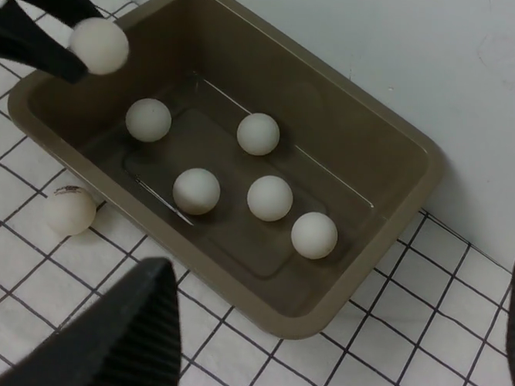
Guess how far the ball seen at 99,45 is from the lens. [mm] about 486 millimetres
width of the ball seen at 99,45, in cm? about 4.1 centimetres
